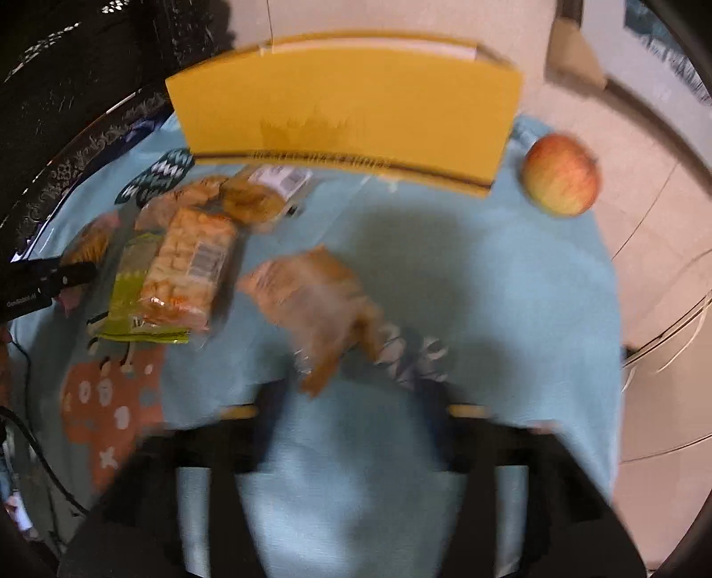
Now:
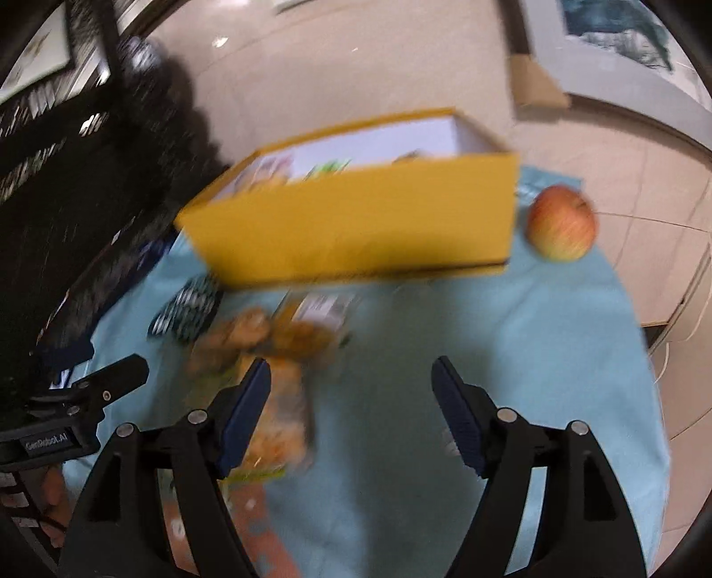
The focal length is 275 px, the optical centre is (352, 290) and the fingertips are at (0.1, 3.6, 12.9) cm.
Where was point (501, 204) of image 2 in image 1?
[500, 121]
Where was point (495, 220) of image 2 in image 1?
[490, 136]
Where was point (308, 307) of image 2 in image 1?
[263, 173]
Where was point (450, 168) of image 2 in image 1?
[457, 67]
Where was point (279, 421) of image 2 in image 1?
[190, 274]
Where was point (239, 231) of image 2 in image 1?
[217, 95]
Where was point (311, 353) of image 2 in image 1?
[251, 219]
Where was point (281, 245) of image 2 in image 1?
[258, 111]
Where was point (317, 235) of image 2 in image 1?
[297, 105]
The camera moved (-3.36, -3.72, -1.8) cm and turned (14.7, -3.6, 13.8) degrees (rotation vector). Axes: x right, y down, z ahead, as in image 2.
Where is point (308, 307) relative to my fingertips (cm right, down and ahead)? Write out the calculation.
Same point in image 1: (263, 173)
Lens distortion: too large to triangulate
Depth ≈ 23.5 cm
Right of the camera = (x − centre x) × depth ÷ focal length = (308 − 352) × 23.5 ÷ 275 = -3.8 cm
Down from the camera = (y − centre y) × depth ÷ focal length = (307 − 290) × 23.5 ÷ 275 = 1.5 cm
From the fingertips = (right, down, depth) − fingertips = (-3.8, 1.5, 23.5) − (0.1, 3.6, 12.9) = (-3.9, -2.1, 10.6) cm
Between the fingers? no
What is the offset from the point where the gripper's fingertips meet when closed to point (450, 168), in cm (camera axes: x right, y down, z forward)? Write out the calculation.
Same point in image 1: (457, 67)
Lens distortion: too large to triangulate
Depth ≈ 17.6 cm
Right of the camera ≈ 7.1 cm
Down from the camera ≈ -8.9 cm
From the fingertips = (right, down, depth) − fingertips = (7.1, -8.9, 17.6) − (0.1, 3.6, 12.9) = (7.0, -12.5, 4.7) cm
Between the fingers? no
